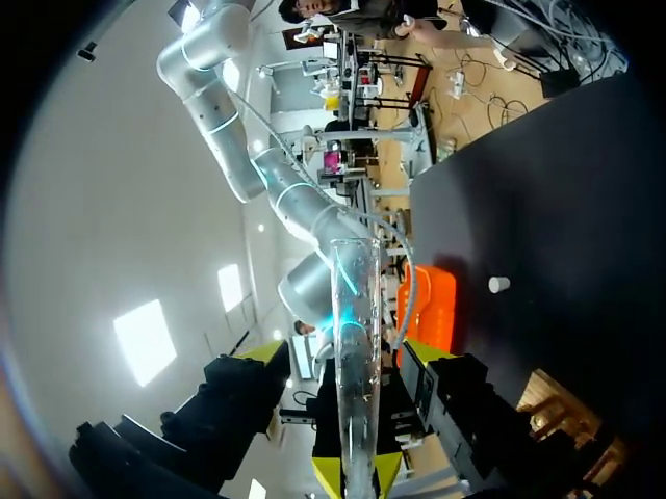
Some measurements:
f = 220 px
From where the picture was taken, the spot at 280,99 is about 184.4 in away.
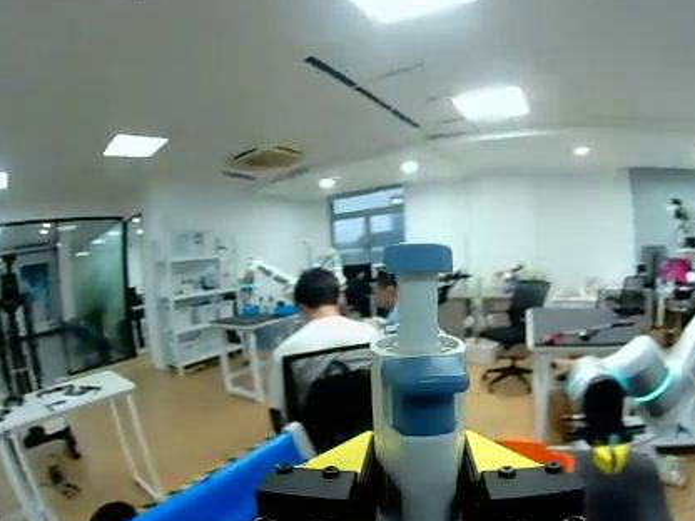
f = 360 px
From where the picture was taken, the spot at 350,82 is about 101.2 in away.
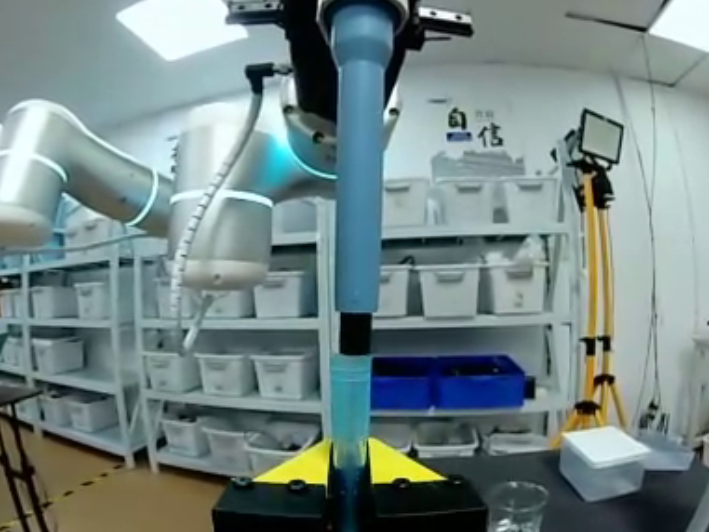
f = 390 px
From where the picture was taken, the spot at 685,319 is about 77.2 in away.
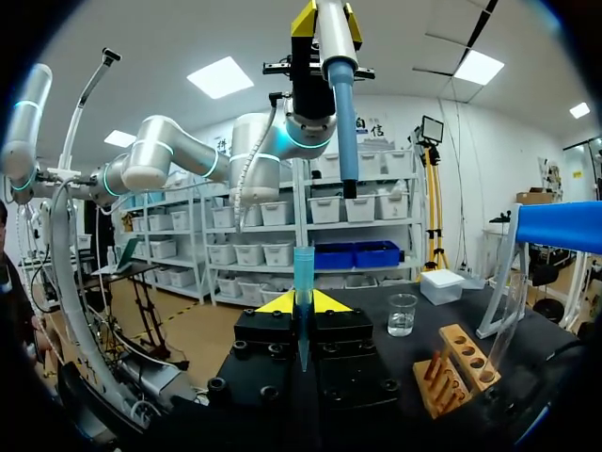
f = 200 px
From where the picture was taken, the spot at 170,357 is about 39.1 in away.
